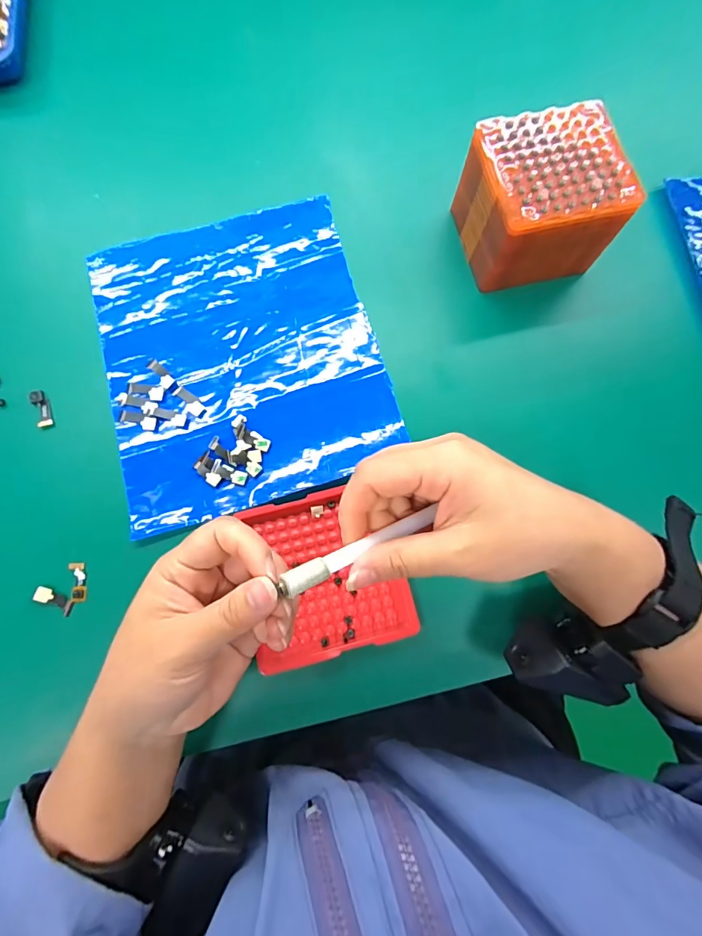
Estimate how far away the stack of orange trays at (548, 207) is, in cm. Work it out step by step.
Edge pixels: (450, 211), (637, 175)
True span ~ 13.5 cm
Span in pixels = sqrt((637 - 450)**2 + (211 - 175)**2) = 190 px
Focal length ~ 430 px
Depth = focal length * true span / span in pixels = 430 * 13.5 / 190 = 30.6 cm
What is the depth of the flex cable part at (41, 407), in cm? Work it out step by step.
Edge pixels: (36, 390), (48, 429)
True span ~ 2.9 cm
Span in pixels = sqrt((48 - 36)**2 + (429 - 390)**2) = 41 px
Depth = focal length * true span / span in pixels = 430 * 2.9 / 41 = 30.4 cm
